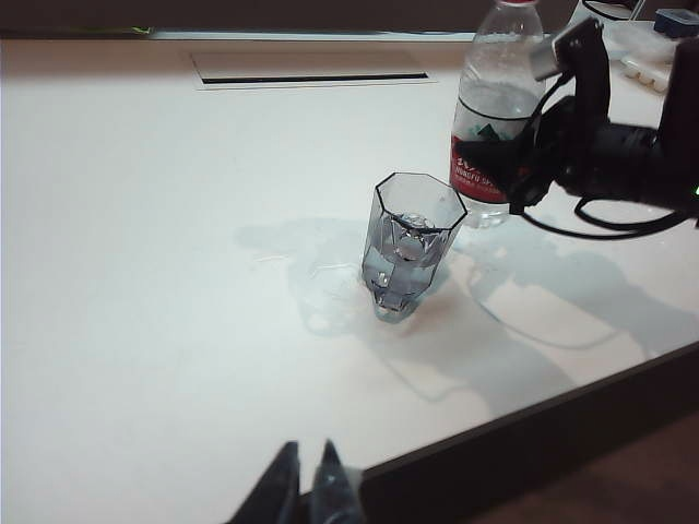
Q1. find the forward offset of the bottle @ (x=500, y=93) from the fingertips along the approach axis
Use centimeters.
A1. 34.2cm

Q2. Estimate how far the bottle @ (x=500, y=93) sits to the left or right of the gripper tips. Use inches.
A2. 4.6in to the right

